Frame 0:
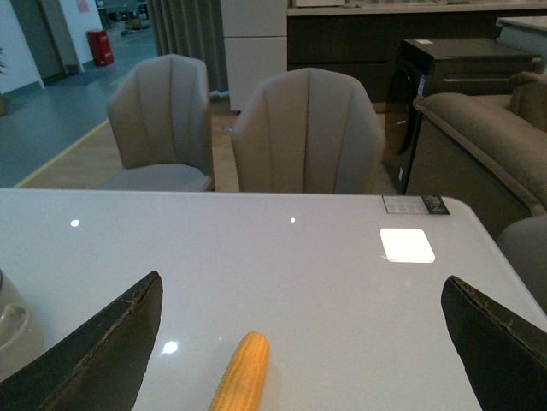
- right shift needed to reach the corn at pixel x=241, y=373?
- no
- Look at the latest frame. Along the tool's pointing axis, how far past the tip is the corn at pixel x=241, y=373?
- 15.6 cm
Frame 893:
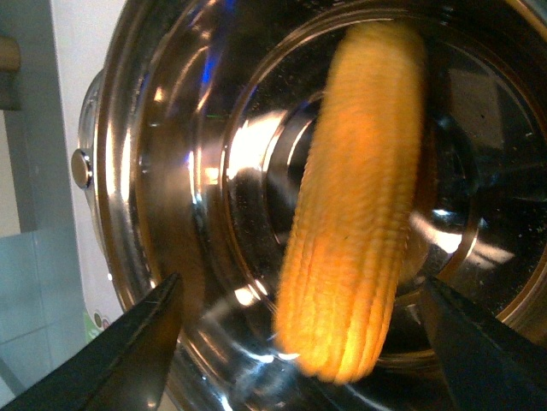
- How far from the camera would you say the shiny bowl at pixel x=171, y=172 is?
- 21.9 cm
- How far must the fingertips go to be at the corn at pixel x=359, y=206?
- 5.1 cm
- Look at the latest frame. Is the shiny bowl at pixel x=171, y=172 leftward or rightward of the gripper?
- left
